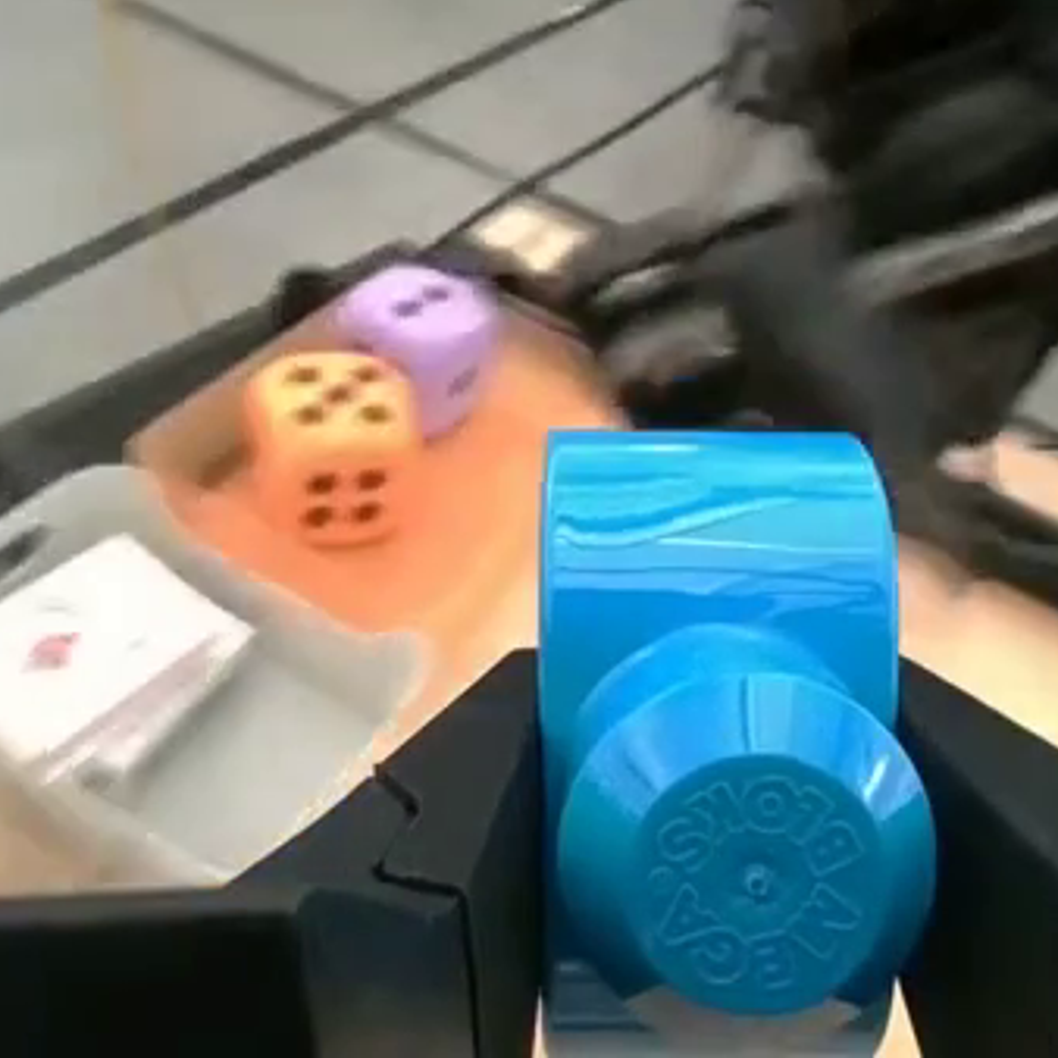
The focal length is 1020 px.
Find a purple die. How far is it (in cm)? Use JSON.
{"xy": [417, 330], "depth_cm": 61.1}
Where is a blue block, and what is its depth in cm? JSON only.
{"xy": [715, 727], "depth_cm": 7.3}
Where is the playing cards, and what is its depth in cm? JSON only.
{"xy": [82, 649], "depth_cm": 40.7}
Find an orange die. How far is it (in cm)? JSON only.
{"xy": [333, 439], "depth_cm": 52.8}
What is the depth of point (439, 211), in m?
2.544
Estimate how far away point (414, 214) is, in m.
2.501
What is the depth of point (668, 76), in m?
3.578
